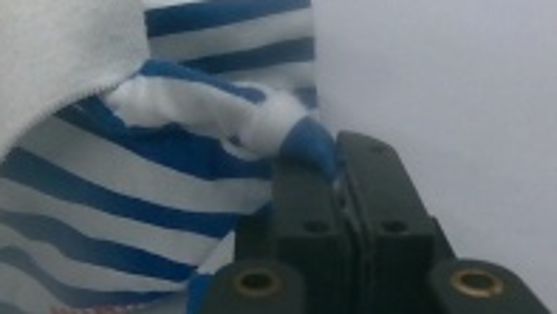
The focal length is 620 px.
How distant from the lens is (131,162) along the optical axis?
0.13 m

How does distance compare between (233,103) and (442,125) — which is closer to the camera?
(233,103)

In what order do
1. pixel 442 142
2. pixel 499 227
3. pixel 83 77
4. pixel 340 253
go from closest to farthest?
pixel 340 253
pixel 83 77
pixel 499 227
pixel 442 142

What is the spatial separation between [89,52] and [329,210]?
50 millimetres

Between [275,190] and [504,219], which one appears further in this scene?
[504,219]

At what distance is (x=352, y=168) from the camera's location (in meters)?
0.10

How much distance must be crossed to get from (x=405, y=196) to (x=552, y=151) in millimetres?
141

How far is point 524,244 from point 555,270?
11 mm

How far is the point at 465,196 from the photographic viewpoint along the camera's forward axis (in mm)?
198

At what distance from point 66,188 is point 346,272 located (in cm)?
8.6

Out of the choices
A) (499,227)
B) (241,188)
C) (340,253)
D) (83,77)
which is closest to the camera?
(340,253)

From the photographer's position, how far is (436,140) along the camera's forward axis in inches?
8.47

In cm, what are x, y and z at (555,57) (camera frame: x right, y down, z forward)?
(10.8, -3.9, 23.8)

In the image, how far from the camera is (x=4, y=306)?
17.9 cm

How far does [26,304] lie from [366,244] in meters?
0.13

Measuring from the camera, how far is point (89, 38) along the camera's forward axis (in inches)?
4.07

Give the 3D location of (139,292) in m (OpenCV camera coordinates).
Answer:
(-0.036, 0.036, 0.163)

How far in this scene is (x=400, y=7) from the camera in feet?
0.88

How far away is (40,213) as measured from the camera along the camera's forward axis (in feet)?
0.50

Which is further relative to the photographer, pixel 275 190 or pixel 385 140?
pixel 385 140

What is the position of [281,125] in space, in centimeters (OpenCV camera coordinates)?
(0.1, -0.5, 10.2)

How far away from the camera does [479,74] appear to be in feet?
0.77

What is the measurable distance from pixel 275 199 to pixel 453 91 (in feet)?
0.52
